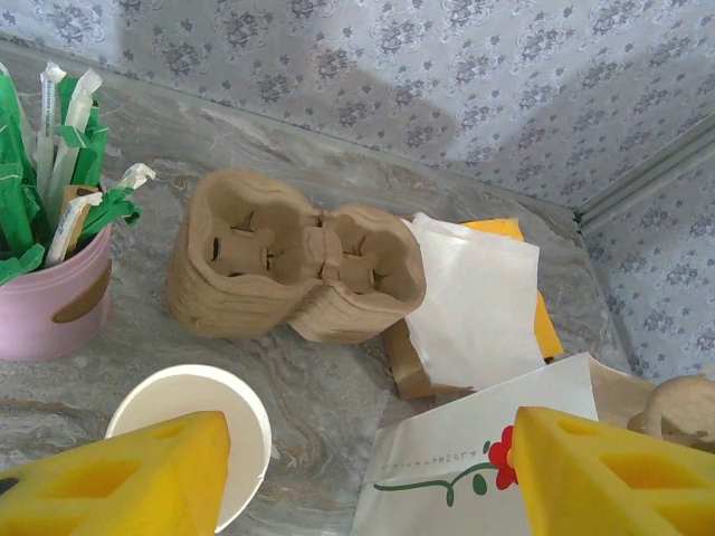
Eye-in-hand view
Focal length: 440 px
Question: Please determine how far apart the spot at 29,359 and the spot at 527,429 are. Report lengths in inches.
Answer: 15.6 in

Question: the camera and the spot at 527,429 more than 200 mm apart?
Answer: nope

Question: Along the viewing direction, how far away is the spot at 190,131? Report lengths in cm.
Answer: 53.2 cm

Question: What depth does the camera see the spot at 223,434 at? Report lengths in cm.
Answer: 9.2 cm

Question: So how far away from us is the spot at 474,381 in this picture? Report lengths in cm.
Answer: 48.8 cm

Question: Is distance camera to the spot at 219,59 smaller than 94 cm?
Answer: yep

